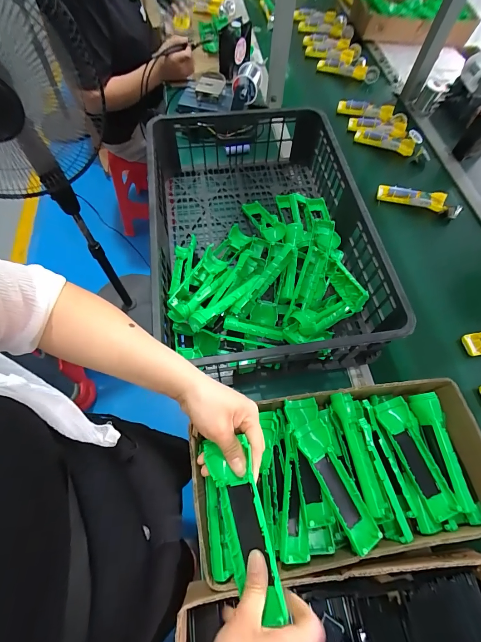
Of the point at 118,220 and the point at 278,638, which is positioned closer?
the point at 278,638

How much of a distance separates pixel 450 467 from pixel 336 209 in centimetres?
49.1

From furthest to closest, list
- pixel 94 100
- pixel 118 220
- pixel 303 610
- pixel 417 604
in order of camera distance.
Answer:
pixel 118 220
pixel 94 100
pixel 417 604
pixel 303 610

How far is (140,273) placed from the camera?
1.47 metres

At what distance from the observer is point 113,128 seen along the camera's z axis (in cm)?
110.5

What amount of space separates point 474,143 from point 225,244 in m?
0.69

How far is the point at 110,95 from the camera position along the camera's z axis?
0.95m

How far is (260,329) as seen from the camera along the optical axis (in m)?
0.54

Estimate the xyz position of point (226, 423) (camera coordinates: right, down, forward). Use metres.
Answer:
(-0.014, 0.107, 0.318)

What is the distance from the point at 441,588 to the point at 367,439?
7.91 inches

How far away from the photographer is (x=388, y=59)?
3.102 feet

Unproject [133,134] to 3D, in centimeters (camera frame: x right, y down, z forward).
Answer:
(-38.8, -67.4, 110.3)

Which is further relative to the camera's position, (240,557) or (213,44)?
(213,44)

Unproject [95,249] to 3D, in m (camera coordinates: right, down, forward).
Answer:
(-0.508, -0.250, 1.067)

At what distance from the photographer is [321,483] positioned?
1.328 feet

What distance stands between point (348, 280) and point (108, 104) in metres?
1.00

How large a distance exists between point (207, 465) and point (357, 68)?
1.16 meters

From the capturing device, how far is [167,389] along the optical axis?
0.34 m

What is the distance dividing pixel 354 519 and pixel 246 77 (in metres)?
0.92

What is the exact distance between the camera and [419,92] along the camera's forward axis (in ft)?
2.92

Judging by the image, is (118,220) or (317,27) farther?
(118,220)

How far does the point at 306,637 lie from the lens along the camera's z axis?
25.8 centimetres

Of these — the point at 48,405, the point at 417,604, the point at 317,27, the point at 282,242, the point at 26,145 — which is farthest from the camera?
the point at 317,27
